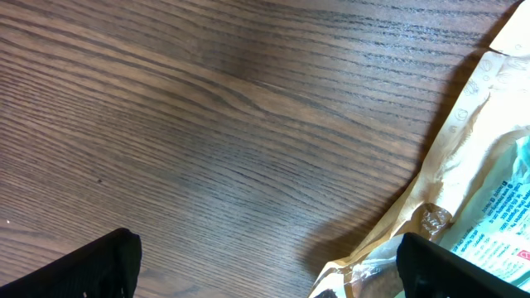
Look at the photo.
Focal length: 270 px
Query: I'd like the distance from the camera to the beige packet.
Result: 127mm
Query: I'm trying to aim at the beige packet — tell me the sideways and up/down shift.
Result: Right by 107mm, up by 29mm
